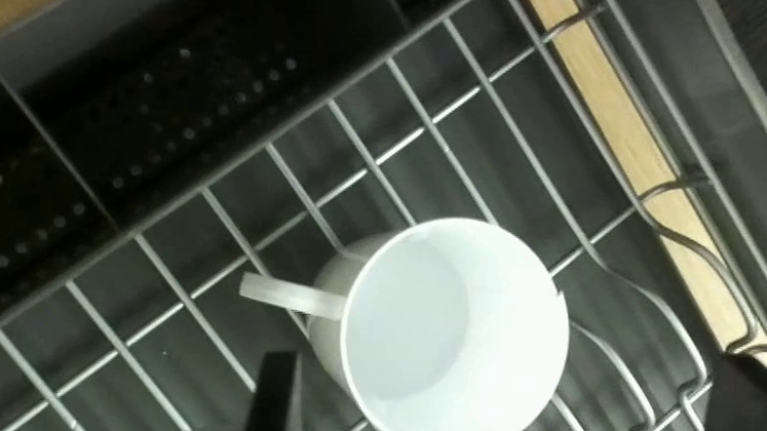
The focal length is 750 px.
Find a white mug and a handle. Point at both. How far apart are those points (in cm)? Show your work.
White mug: at (434, 304), depth: about 30.4 cm
Handle: at (293, 297), depth: about 22.8 cm
Gap in the image plane: about 5.0 cm
Depth gap = 30.4 - 22.8 = 7.6 cm
Straight-line distance = sqrt(gap in the image plane^2 + depth gap^2) = sqrt(5.0^2 + 7.6^2) = 9.1 cm
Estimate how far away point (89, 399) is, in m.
0.294
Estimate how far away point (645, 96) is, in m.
0.313
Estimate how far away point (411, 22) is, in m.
0.211
